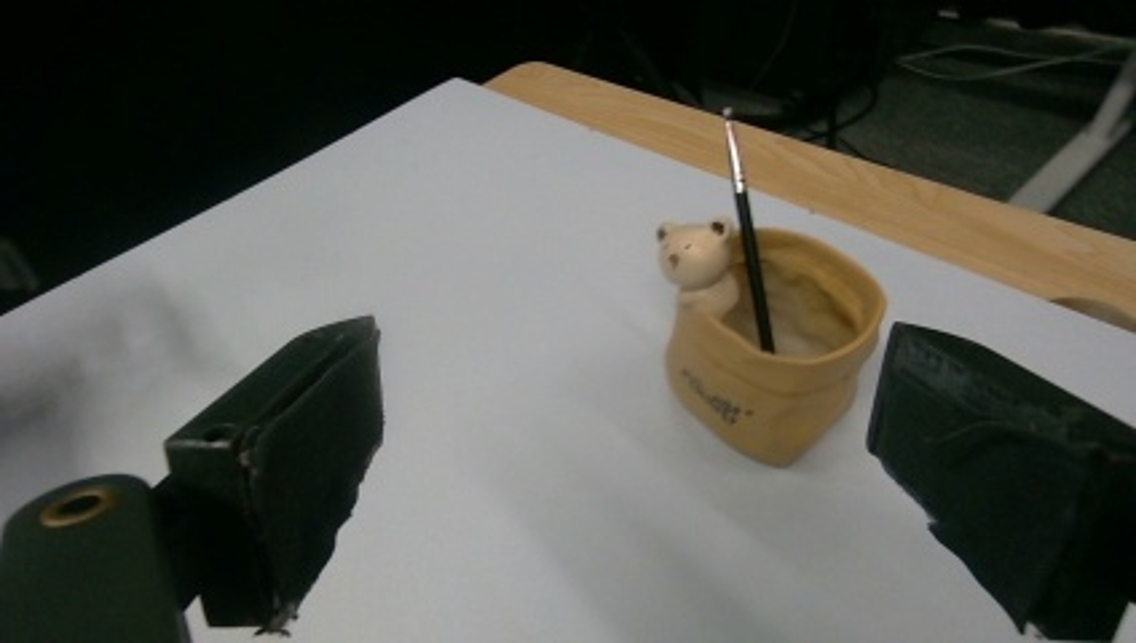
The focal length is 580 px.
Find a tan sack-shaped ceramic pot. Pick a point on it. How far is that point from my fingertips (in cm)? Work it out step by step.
Where the fingertips would meet: at (613, 355), depth ≈ 11.2 cm
Tan sack-shaped ceramic pot: at (770, 397), depth ≈ 22.3 cm
Forward = object depth - fingertip depth = 22.3 - 11.2 = 11.1 cm
Right of the fingertips ≈ 6.9 cm
Down from the fingertips ≈ 2.3 cm
Distance = sqrt(forward^2 + right^2 + down^2) = sqrt(11.1^2 + 6.9^2 + 2.3^2) = 13.3 cm
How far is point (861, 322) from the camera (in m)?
0.232
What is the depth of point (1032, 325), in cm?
28.9
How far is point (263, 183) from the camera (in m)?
0.511
